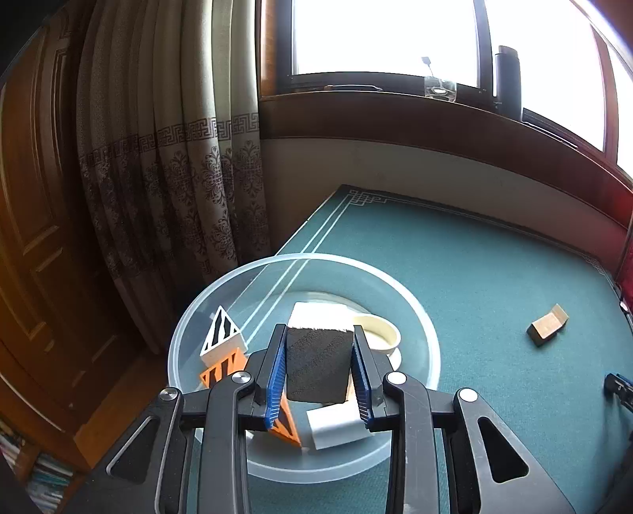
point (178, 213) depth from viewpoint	58.7 cm
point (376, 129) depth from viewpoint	44.5 cm
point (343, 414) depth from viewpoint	13.8 cm
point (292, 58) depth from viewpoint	47.0 cm
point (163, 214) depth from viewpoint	63.7 cm
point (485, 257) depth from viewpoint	32.8 cm
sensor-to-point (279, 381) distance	8.9 cm
